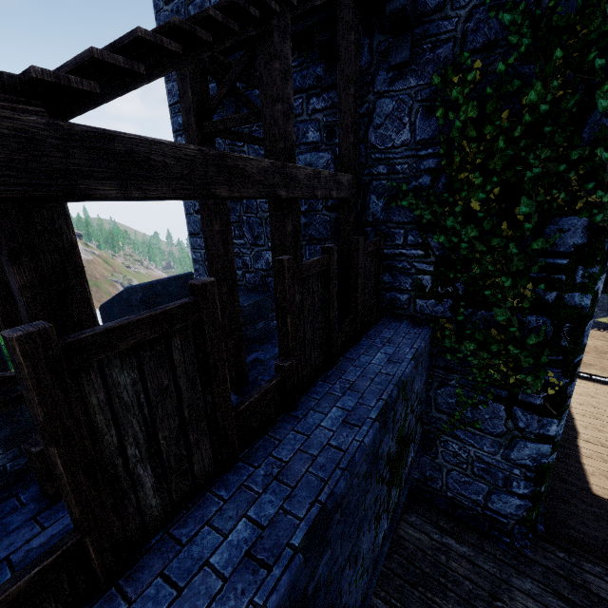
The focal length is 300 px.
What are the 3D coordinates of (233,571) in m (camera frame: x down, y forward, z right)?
(1.71, 1.94, -0.45)

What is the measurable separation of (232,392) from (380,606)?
416 cm

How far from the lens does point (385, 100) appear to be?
5.09m

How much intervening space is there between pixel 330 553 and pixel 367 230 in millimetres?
4974

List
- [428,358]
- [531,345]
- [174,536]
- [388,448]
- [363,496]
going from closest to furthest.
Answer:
[174,536] → [363,496] → [388,448] → [531,345] → [428,358]

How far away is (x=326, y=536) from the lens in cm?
238

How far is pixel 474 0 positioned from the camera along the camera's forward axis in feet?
13.4

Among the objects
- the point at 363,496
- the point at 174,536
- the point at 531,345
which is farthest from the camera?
the point at 531,345

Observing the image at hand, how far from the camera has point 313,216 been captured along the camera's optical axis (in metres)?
6.56

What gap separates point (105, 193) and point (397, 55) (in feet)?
16.4

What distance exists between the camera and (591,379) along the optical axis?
10.8 meters

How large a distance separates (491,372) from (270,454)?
13.5ft

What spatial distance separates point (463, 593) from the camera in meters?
5.00

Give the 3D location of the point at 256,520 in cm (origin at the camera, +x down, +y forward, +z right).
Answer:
(160, 226, -35)

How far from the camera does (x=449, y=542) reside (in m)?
5.73

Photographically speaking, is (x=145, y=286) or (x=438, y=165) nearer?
(x=438, y=165)

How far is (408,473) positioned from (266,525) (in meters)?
4.19

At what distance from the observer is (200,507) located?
2.37 metres

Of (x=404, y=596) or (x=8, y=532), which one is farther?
(x=404, y=596)

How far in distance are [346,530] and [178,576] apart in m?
1.51

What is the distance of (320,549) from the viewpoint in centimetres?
231

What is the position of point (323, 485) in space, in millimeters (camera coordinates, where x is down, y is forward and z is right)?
(1500, 2506, 161)

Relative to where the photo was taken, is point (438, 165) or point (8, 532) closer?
point (8, 532)
